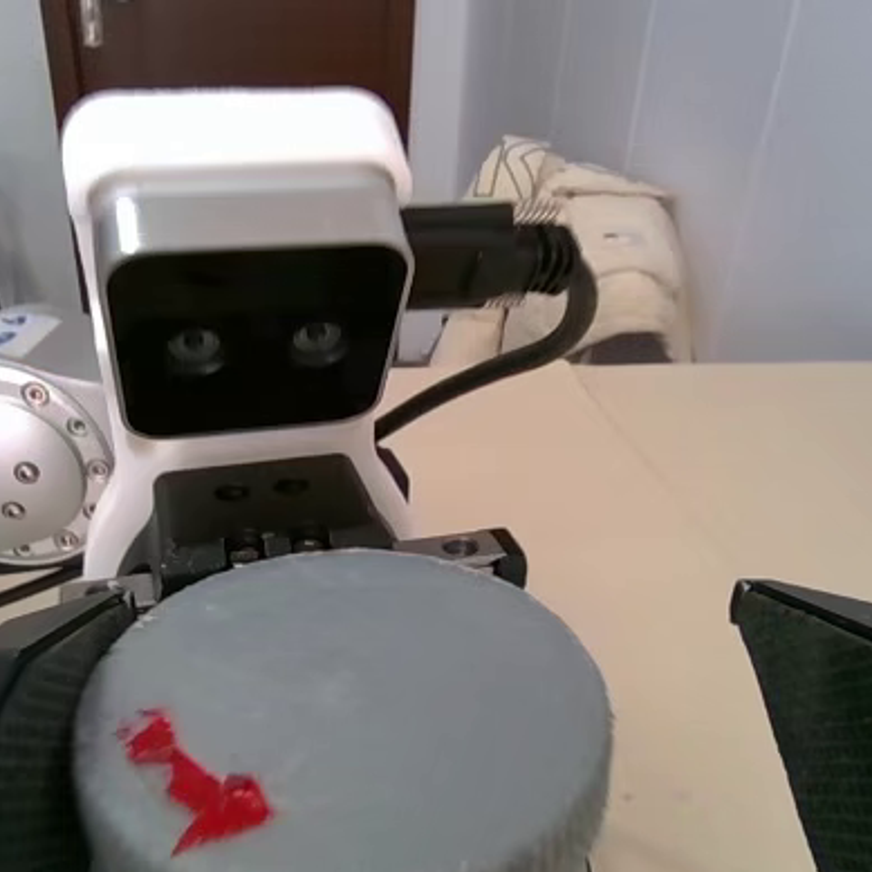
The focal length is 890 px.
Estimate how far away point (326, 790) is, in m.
0.07
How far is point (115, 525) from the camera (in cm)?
17.3
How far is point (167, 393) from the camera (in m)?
0.14
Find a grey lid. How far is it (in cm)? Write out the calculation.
Pixel: (413, 711)
Edges: (77, 763), (608, 763)
Apparent size = 608 - 77 = 531 px
Physical size ≈ 4.4 cm
Depth = focal length · physical size / apparent size = 890 · 4.4 / 531 = 7.4 cm
